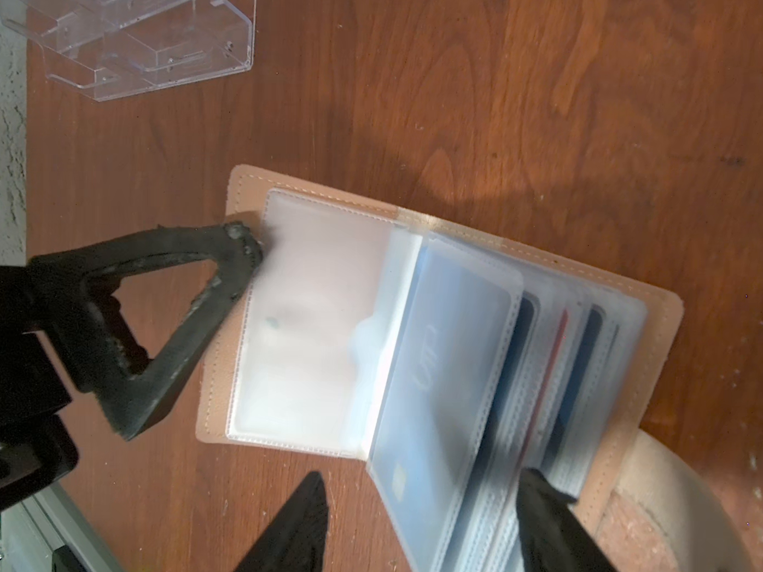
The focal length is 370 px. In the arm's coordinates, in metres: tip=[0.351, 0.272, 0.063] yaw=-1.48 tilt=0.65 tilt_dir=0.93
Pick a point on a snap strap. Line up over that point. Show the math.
Snap strap: at (673, 529)
Going straight down, the gripper lands at: (448, 469)
Offset right in the picture ≈ 0.057 m
Offset up in the picture ≈ -0.020 m
Picture right, in the arm's axes = (cos(yaw), sin(yaw)) = (cos(-1.48), sin(-1.48)) = (0.091, -0.996)
Picture up, in the arm's axes = (-sin(yaw), cos(yaw)) = (0.996, 0.091)
Move = offset right × picture right + offset up × picture up = 0.057 × (0.091, -0.996) + (-0.020) × (0.996, 0.091) = (-0.015, -0.059) m
Goal = tip + move = (0.351, 0.272) + (-0.015, -0.059) = (0.336, 0.213) m
Distance to move = √((-0.015)² + (-0.059)²) = 0.061 m
Lined up to begin with (within 0.02 m)? 0.061 ≥ 0.02, so no
